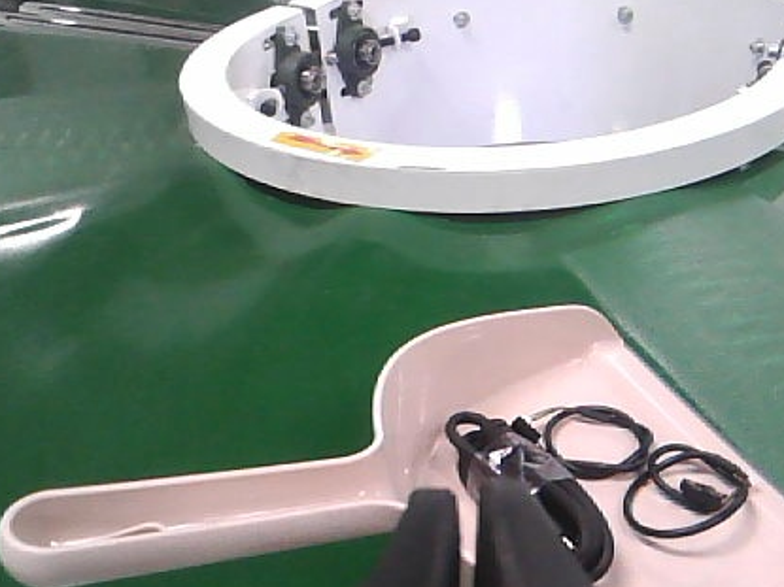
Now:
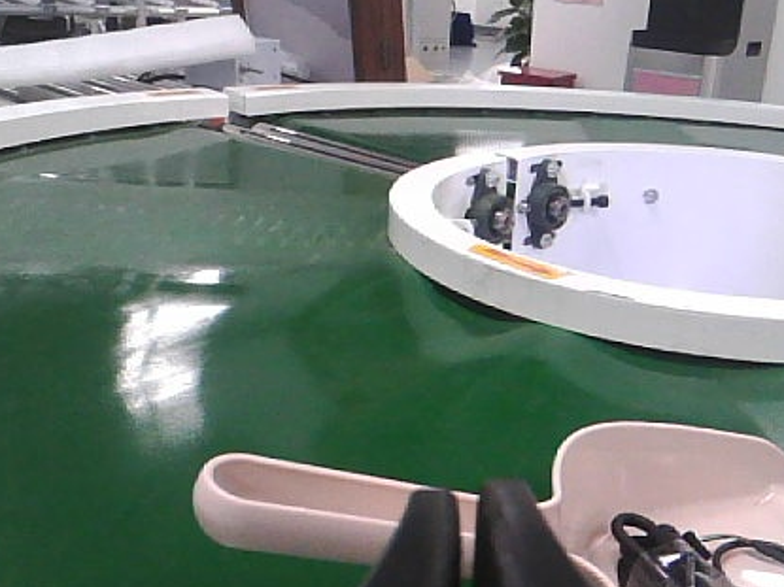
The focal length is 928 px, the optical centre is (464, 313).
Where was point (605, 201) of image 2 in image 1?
[416, 33]
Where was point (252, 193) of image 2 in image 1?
[31, 99]
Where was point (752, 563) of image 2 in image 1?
[579, 428]
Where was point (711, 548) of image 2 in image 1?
[540, 426]
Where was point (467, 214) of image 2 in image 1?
[272, 80]
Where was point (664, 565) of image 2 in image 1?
[496, 462]
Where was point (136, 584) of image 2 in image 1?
out of view
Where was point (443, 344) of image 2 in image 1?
[264, 250]
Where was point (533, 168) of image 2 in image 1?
[333, 14]
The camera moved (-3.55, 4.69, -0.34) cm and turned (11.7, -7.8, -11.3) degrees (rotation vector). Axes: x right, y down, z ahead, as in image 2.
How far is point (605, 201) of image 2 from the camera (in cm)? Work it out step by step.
Same point in image 1: (416, 33)
Lens distortion: small
Corrected for the turn = (416, 33) rotated by (-11.7, 7.8, 11.3) degrees = (577, 237)
Disparity in y = 237 - 201 = 36 px
Pixels from centre = 237 - 313 = -76 px
Depth = (focal length × move down - pixels from centre × move ahead) / disparity = (928 × 4.69 - (-76) × (-0.34)) / 36 = (4352.32 - 25.84) / 36 = 4326.48 / 36 = 120.2 cm
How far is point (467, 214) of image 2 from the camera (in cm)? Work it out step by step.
Same point in image 1: (272, 80)
Lens distortion: small
Corrected for the turn = (272, 80) rotated by (-11.7, 7.8, 11.3) degrees = (433, 256)
Disparity in y = 256 - 214 = 42 px
Pixels from centre = 256 - 313 = -57 px
Depth = (focal length × move down - pixels from centre × move ahead) / disparity = (928 × 4.69 - (-57) × (-0.34)) / 42 = (4352.32 - 19.38) / 42 = 4332.94 / 42 = 103.2 cm
